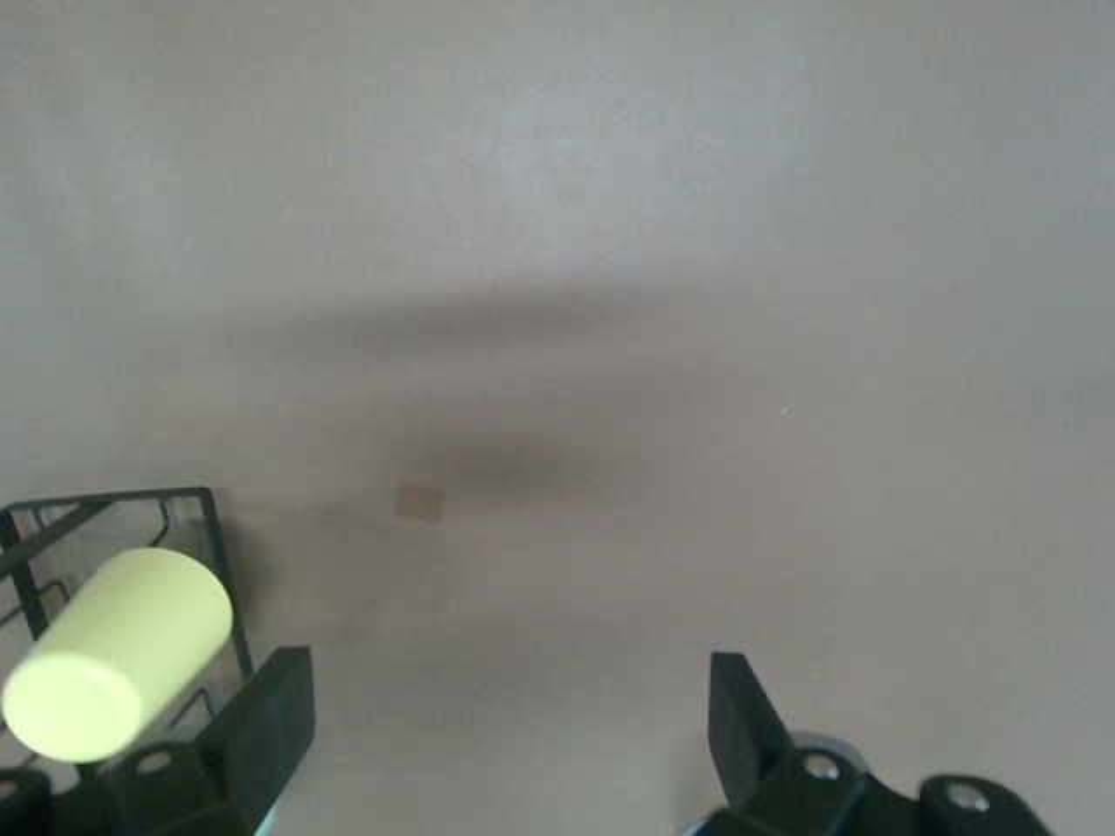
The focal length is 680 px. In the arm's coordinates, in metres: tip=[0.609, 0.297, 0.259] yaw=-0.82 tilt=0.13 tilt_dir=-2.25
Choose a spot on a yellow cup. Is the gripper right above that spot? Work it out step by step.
Yellow cup: pixel (148, 619)
Spot straight below the gripper: (532, 414)
Gap right in the picture ≈ -0.167 m
Gap up in the picture ≈ -0.057 m
Picture right, in the arm's axes = (cos(yaw), sin(yaw)) = (cos(-0.82), sin(-0.82)) = (0.682, -0.731)
Picture up, in the arm's axes = (-sin(yaw), cos(yaw)) = (0.731, 0.682)
Move = gap right × picture right + gap up × picture up = -0.167 × (0.682, -0.731) + (-0.057) × (0.731, 0.682) = (-0.156, 0.083) m
Goal = tip + move = (0.609, 0.297) + (-0.156, 0.083) = (0.453, 0.380) m
Distance to move = √((-0.156)² + 0.083²) = 0.177 m
Lined up (within 0.02 m)? 0.177 ≥ 0.02, so no
